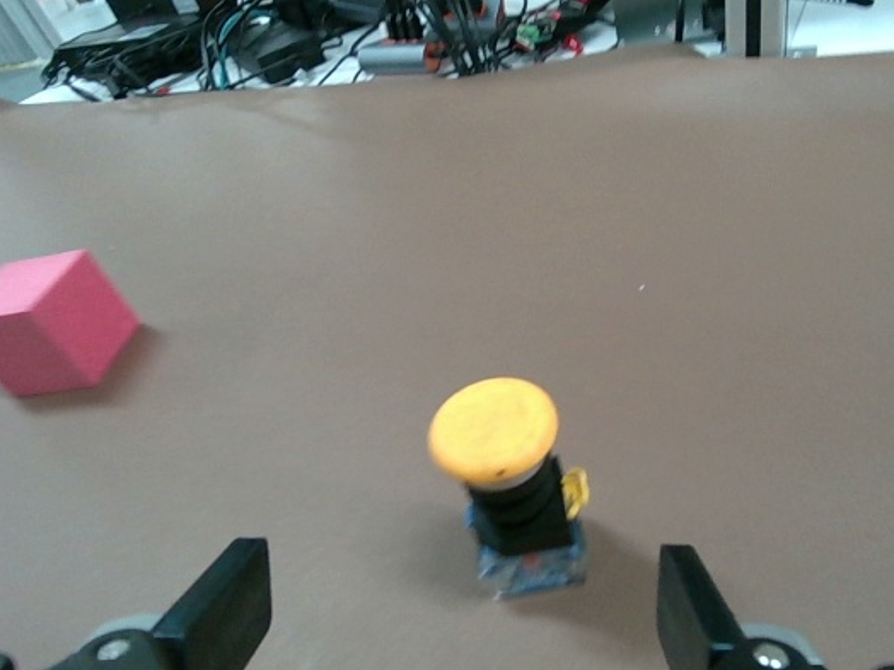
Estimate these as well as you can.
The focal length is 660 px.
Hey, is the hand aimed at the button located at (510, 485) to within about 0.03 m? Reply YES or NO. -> YES
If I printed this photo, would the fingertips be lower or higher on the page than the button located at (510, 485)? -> lower
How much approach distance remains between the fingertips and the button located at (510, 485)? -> 0.029 m
